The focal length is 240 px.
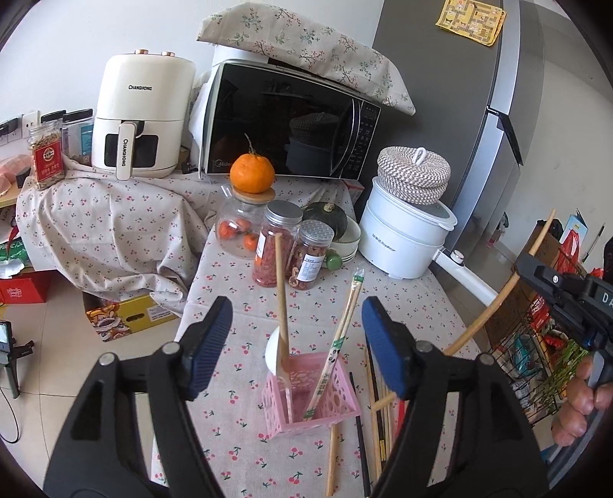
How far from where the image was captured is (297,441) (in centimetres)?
20.2

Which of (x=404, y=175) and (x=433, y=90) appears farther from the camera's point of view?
(x=433, y=90)

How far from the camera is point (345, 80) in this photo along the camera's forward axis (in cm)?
44.7

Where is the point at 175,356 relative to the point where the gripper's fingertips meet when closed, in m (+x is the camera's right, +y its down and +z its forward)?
(-0.042, 0.006, -0.063)

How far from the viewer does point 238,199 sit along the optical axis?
0.42 m

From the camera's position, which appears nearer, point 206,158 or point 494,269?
point 206,158

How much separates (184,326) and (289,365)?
0.610 ft

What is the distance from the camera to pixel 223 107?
1.278ft

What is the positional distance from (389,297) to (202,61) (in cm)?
83.6

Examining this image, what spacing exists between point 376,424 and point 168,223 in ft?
1.76

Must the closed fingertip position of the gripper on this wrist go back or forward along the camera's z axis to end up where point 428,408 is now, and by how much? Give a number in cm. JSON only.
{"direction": "back", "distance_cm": 8.5}

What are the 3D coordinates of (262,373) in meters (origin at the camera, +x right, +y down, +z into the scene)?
(-0.045, 0.177, 0.277)

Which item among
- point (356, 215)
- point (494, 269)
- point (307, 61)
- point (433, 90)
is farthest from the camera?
point (494, 269)

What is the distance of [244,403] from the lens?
23.4cm

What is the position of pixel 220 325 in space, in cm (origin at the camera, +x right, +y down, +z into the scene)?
(-3.3, 3.8, 9.6)

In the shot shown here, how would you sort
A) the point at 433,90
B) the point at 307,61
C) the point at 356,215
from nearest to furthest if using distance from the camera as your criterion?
the point at 307,61 < the point at 433,90 < the point at 356,215

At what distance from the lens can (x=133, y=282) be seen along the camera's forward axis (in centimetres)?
48.0

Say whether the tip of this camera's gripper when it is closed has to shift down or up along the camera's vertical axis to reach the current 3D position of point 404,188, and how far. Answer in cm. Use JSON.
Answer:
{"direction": "up", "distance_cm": 13.7}

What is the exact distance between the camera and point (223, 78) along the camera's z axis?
0.35m

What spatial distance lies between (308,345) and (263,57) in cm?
51.9

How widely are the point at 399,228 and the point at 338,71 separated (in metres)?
0.38

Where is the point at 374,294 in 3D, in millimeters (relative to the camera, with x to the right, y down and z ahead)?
(163, 112, 464)

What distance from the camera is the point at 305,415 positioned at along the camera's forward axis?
21.8cm

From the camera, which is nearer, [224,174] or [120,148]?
[120,148]

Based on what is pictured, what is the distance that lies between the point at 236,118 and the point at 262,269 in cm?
30.2

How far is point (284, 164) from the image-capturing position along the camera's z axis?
0.55 meters

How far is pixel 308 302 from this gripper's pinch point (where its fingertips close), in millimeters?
285
